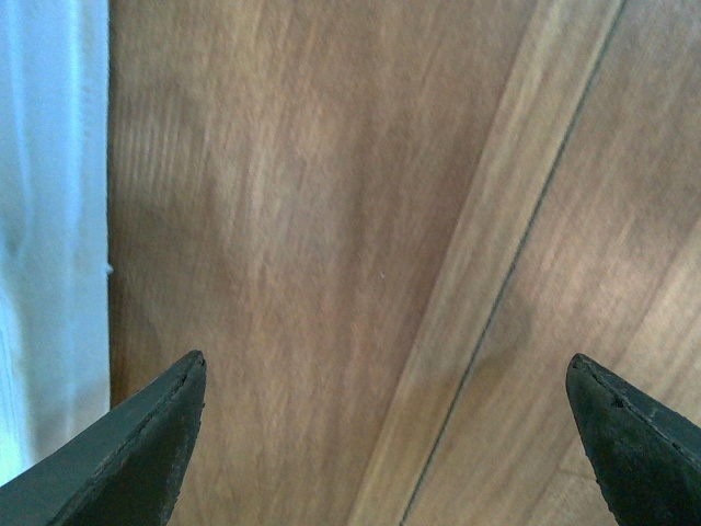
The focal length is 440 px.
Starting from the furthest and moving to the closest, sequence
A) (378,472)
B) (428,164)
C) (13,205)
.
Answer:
(378,472) > (428,164) > (13,205)

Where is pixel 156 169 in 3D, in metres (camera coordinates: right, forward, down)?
(-0.046, 0.103, -0.023)

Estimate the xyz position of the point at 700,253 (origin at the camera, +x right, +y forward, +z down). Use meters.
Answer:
(0.083, 0.102, -0.003)

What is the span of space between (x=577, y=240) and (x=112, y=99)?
0.113 metres

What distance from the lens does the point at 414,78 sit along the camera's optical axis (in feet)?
0.306

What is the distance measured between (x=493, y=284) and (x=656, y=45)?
0.196 ft

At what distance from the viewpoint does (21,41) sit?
0.246 ft

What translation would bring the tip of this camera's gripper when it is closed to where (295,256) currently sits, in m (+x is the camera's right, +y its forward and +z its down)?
(-0.022, 0.008, -0.025)

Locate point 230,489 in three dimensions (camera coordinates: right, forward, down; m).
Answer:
(-0.037, 0.135, 0.069)

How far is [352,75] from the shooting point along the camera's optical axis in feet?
0.308

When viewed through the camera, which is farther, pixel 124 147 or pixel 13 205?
pixel 124 147

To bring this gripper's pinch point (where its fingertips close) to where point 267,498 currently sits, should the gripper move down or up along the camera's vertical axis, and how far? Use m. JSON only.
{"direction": "down", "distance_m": 0.049}

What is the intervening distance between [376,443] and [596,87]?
0.345ft

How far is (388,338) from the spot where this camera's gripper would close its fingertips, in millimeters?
15

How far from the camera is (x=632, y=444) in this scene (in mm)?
79

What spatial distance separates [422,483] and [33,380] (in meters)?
0.105

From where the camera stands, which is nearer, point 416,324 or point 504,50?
point 504,50

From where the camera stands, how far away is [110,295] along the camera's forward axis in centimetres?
11.5

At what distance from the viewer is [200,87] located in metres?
0.096

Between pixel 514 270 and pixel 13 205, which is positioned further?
pixel 514 270

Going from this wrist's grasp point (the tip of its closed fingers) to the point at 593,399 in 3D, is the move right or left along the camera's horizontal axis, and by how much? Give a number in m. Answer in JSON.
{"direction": "right", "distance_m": 0.043}

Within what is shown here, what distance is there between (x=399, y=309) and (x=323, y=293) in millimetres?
20

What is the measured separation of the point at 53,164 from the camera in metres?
0.086

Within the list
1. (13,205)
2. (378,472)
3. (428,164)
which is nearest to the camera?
(13,205)

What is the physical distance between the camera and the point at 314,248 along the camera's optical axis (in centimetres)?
10.7

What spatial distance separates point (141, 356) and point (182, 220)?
0.138 feet

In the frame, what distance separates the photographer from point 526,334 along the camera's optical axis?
0.366ft
